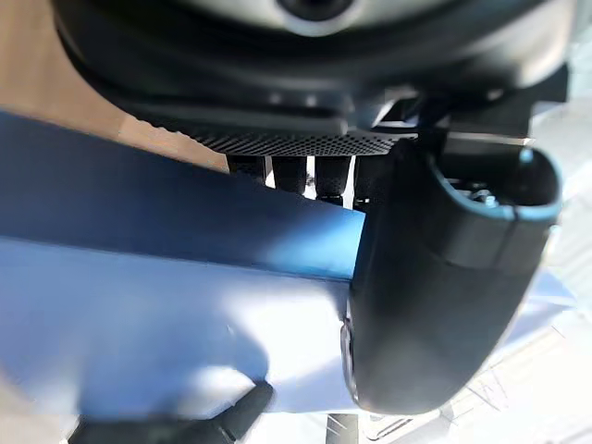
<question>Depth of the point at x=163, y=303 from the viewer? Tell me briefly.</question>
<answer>The camera sees the point at x=163, y=303 at a depth of 0.087 meters.</answer>
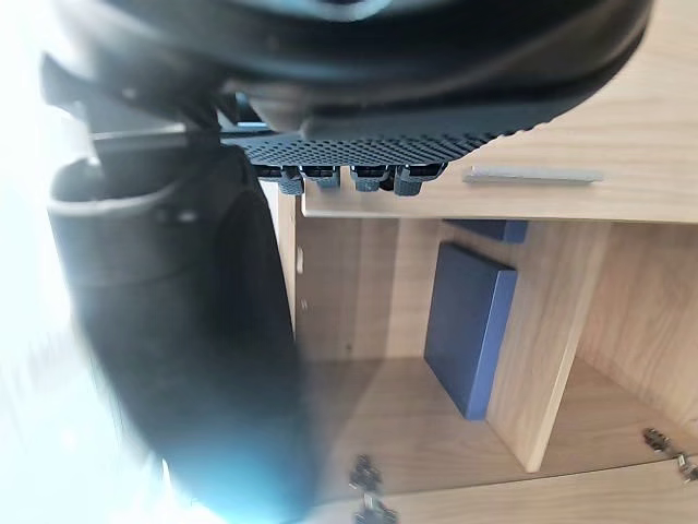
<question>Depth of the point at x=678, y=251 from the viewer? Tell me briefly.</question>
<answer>The camera sees the point at x=678, y=251 at a depth of 0.622 meters.</answer>
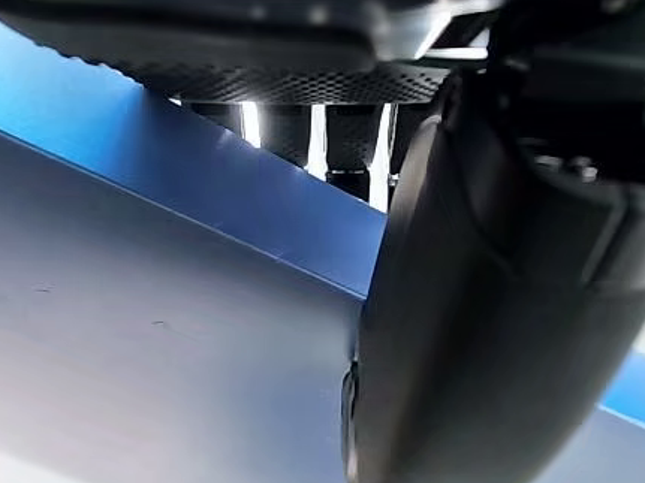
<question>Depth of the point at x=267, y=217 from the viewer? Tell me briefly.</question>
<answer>The camera sees the point at x=267, y=217 at a depth of 0.098 meters.</answer>
